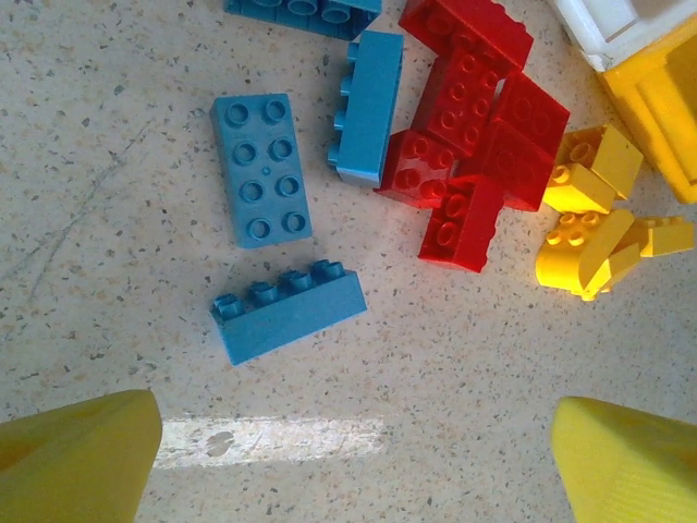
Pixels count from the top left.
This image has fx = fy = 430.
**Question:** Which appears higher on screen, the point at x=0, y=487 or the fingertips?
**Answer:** The fingertips.

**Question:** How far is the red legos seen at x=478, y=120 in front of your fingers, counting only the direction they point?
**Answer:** ~16.6 centimetres.

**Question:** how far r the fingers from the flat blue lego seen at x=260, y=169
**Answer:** ~12.1 centimetres.

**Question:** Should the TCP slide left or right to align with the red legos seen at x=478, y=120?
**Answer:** Right.

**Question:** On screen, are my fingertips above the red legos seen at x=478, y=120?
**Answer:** No.

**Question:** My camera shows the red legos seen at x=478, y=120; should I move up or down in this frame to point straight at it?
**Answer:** Up.

